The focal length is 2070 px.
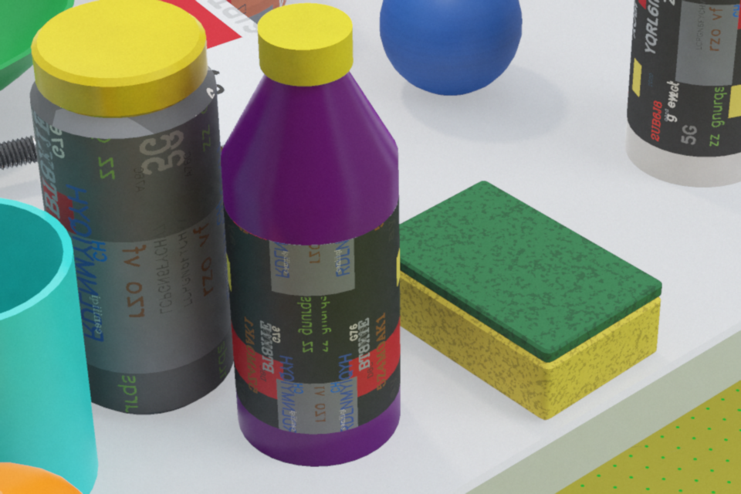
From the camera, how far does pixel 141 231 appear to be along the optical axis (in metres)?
0.688

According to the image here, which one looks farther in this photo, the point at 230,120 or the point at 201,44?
the point at 230,120

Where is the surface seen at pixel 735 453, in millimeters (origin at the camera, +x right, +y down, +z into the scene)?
(301, 171, 1709)

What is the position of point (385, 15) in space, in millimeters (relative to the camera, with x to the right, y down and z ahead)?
(7, -100, 893)

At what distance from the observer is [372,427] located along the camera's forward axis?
716 mm

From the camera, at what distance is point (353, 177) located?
0.656m

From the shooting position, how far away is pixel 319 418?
704 mm

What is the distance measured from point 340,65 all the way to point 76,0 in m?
0.377

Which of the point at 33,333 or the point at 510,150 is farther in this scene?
the point at 510,150

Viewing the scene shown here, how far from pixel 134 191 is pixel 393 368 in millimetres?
110

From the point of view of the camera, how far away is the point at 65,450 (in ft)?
2.241

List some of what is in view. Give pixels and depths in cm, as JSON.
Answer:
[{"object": "sponge", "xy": [523, 299], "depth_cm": 73.9}]

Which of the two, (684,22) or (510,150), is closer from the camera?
(684,22)

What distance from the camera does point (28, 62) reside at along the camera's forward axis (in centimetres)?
88.2

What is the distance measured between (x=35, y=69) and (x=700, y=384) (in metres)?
0.278

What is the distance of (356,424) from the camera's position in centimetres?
71.0

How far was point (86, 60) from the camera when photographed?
667 millimetres

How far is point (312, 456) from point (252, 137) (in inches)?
4.81
